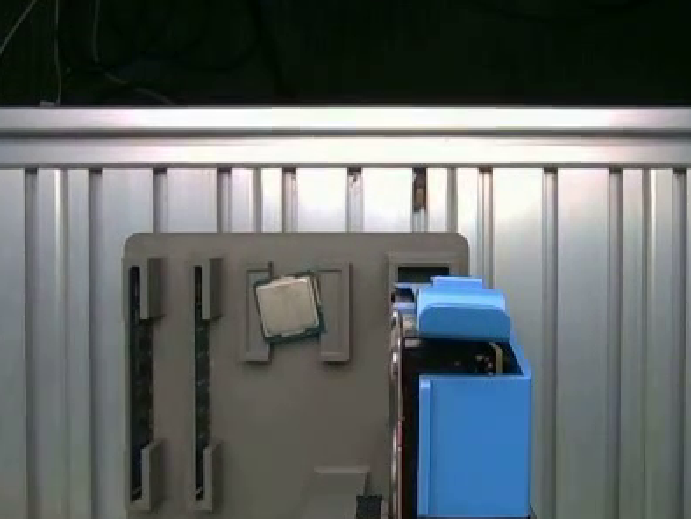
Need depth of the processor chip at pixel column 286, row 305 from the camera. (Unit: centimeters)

40.8 cm.

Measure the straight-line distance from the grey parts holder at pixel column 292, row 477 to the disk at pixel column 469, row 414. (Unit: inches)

13.0 in.

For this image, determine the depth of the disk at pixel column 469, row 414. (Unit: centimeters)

11.4 cm.

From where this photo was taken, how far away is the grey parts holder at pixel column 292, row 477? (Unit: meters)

0.422 m.

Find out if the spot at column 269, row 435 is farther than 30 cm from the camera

Yes.

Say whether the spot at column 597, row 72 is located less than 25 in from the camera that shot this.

No.

